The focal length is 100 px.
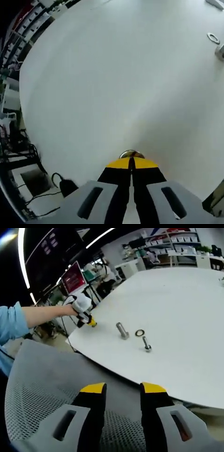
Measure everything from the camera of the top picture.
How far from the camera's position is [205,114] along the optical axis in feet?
0.313

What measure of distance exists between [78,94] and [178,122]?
0.562 ft

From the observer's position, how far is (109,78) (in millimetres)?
155

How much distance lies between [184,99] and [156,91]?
0.044m

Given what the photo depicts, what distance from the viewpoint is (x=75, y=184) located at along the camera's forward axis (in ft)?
0.539

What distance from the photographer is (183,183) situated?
95 mm

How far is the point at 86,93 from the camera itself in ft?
0.553

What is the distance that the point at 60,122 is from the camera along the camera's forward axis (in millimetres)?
188

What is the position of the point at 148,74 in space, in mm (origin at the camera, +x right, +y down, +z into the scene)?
(52, -57, 133)

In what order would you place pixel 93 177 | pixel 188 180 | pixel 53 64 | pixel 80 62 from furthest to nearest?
pixel 53 64 → pixel 80 62 → pixel 93 177 → pixel 188 180

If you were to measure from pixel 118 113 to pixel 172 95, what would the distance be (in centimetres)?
8.2

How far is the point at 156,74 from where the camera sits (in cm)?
12.9

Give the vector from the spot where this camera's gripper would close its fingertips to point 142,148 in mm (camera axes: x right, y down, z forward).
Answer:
(22, -1, 4)

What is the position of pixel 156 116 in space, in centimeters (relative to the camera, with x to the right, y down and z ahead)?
(6.0, 0.7, 12.4)

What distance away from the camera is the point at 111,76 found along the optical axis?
0.155 metres

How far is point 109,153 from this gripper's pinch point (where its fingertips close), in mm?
34

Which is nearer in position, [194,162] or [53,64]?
[194,162]

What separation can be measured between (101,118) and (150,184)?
11.6cm

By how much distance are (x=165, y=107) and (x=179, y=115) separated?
23 millimetres

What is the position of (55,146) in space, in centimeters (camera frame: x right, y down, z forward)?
(-13.4, 7.6, 19.1)

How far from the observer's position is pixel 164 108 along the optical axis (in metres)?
0.121

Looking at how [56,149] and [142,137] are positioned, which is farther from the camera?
[56,149]

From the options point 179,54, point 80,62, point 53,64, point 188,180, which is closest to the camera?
point 188,180

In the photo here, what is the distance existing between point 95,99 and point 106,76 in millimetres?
42

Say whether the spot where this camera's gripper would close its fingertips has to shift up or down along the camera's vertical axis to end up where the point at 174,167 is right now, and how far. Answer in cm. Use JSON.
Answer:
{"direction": "down", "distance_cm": 3.0}

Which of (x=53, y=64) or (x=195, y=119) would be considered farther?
(x=53, y=64)

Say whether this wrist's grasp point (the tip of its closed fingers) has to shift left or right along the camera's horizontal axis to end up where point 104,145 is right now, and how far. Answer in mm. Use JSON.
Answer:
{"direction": "left", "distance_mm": 33}
